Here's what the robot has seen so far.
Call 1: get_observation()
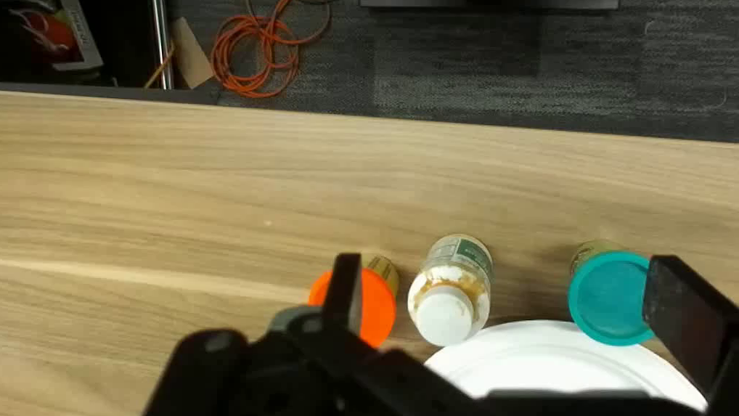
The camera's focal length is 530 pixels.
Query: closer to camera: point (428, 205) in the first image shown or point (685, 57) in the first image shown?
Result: point (428, 205) in the first image shown
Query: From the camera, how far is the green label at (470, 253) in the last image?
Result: about 29.7 cm
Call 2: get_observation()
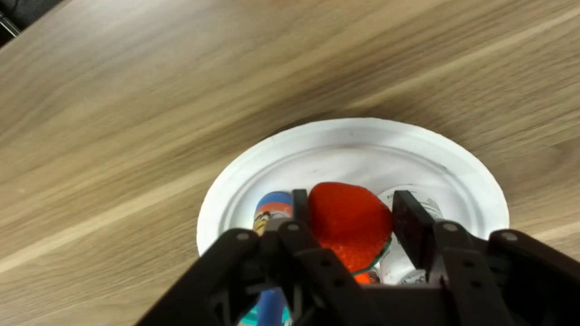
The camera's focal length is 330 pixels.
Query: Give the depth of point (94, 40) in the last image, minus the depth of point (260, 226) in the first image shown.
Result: -18.2 cm
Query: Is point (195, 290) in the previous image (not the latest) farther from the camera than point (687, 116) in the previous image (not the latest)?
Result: no
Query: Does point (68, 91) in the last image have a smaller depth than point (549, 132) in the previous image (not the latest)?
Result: yes
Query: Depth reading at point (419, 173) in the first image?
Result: about 33.6 cm
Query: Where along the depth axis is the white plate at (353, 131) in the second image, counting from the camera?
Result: about 19.0 cm
